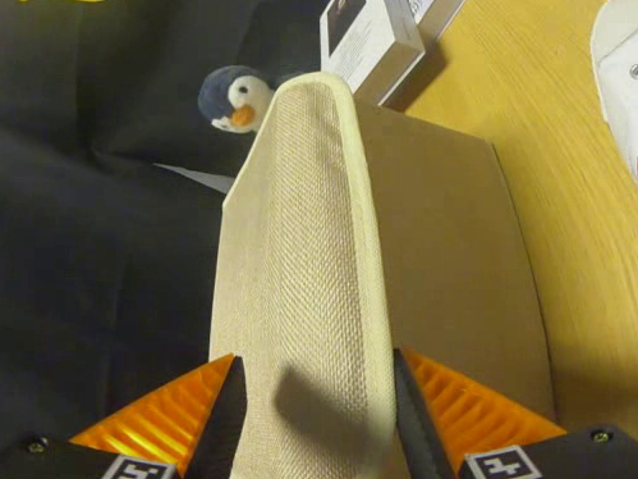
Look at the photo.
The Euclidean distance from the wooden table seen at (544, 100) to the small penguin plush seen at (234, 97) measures 39.5cm.
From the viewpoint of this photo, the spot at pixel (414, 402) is 11.1cm away.
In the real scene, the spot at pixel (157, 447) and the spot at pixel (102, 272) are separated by 97.4cm, point to point.
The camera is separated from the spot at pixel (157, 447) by 8.6cm.
